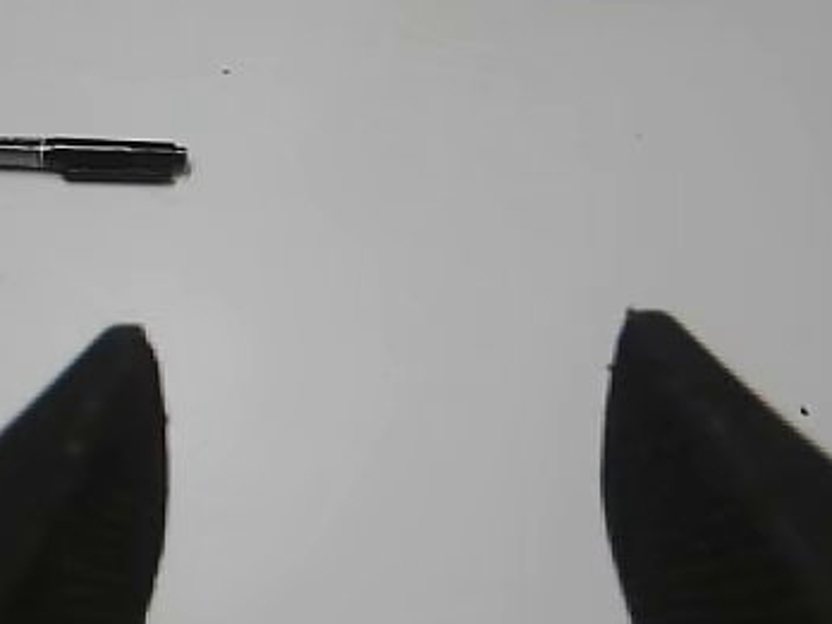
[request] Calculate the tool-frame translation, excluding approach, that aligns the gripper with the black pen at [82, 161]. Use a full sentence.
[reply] The alignment correction needed for the black pen at [82, 161] in gripper coordinates is 4.1 inches left and 3.7 inches down.
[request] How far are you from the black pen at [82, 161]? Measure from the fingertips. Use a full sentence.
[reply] Distance from the claw tips to the black pen at [82, 161] is estimated at 12.1 inches.
